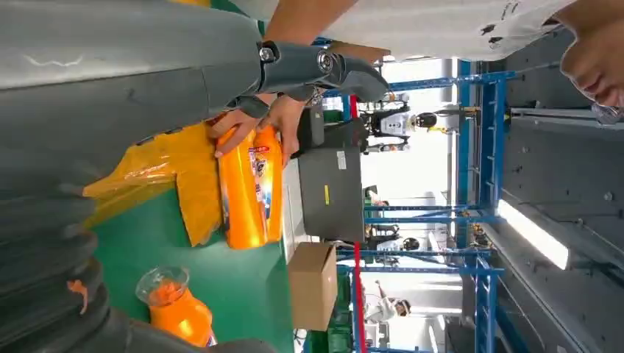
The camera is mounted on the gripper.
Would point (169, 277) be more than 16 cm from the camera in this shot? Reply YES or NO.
YES.

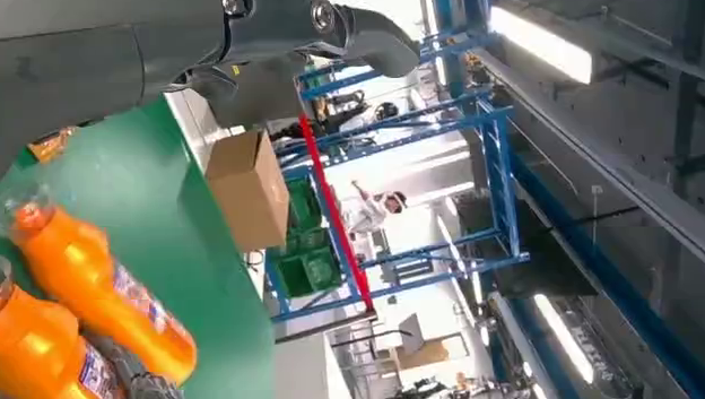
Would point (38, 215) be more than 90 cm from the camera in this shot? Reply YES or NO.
NO.

